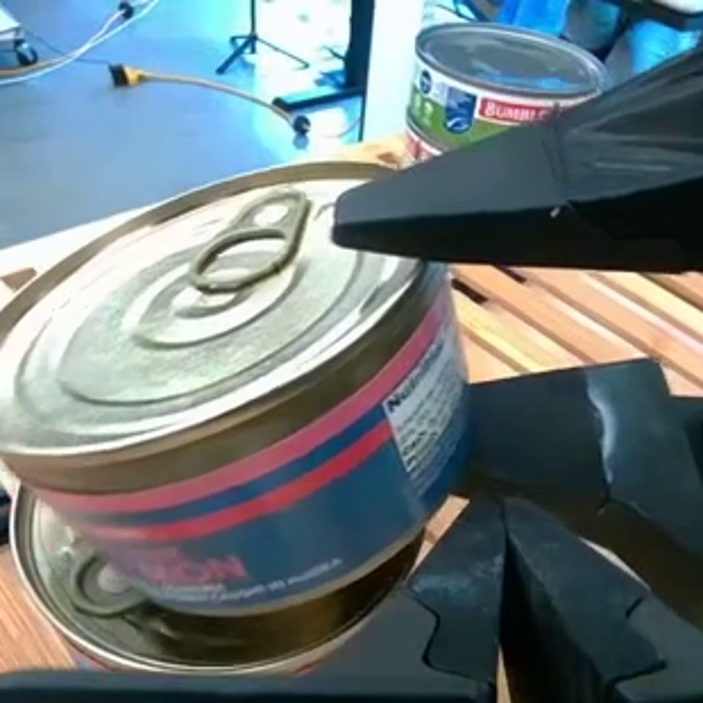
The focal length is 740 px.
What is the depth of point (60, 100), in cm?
259.8
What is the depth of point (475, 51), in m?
0.317
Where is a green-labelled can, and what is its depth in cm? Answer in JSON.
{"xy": [502, 75], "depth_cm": 30.4}
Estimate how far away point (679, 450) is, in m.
0.144
